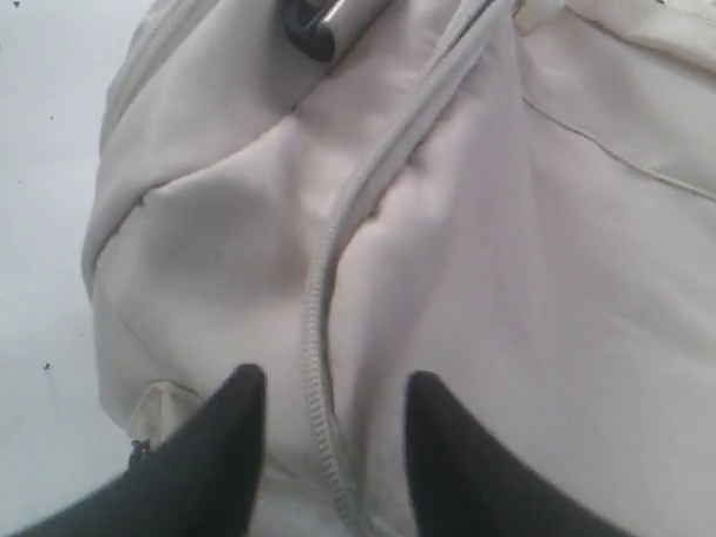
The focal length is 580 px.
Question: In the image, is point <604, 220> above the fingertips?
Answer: Yep.

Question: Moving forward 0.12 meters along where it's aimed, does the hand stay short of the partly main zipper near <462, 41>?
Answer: Nope

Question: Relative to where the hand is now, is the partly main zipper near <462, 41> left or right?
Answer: From what I can see, right.

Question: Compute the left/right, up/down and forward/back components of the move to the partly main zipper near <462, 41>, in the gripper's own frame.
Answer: You'd move 0.039 meters right, 0.071 meters up and 0.086 meters forward.

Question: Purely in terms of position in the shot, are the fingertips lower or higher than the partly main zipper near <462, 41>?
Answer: The fingertips are lower in the shot.

